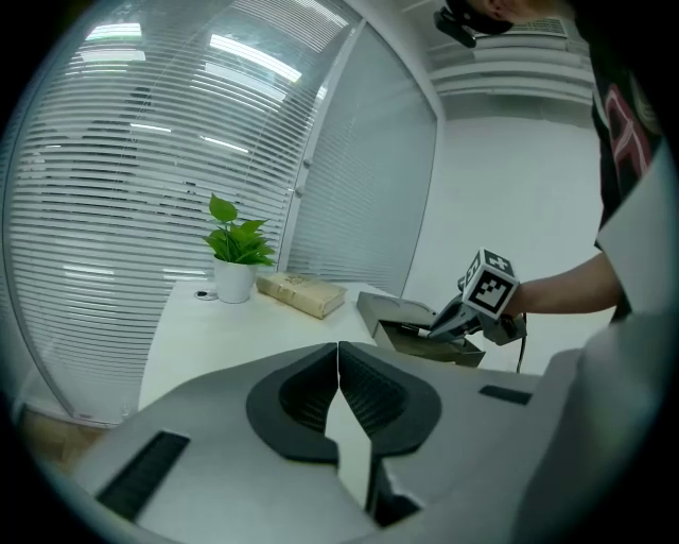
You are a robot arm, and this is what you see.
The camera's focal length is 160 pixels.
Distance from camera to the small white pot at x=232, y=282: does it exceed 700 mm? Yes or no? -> No
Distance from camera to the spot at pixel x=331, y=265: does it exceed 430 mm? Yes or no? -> Yes
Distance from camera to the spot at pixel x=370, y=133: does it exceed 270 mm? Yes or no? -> Yes
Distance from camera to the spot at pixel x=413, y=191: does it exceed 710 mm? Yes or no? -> Yes
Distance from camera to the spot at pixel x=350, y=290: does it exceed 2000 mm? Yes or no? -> No
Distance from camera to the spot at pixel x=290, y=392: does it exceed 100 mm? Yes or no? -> No
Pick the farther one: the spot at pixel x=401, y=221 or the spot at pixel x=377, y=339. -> The spot at pixel x=401, y=221
